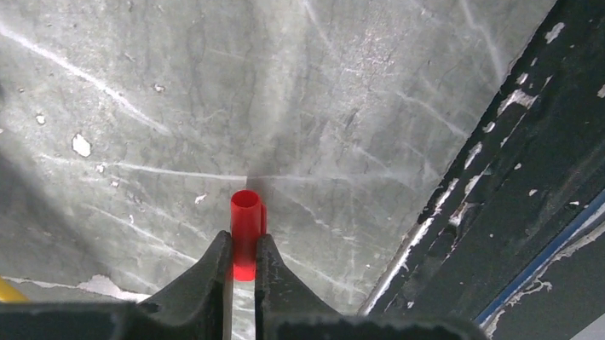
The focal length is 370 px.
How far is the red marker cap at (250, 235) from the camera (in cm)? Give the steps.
Physical span ≈ 1.1 cm
Endpoints: (232, 235), (262, 235)
Span in pixels = 262 - 232 = 30 px
Distance = focal length × physical span / span in pixels = 370 × 1.1 / 30 = 13.6 cm
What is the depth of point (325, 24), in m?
0.106
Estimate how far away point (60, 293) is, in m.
0.184
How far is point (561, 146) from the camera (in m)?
0.129
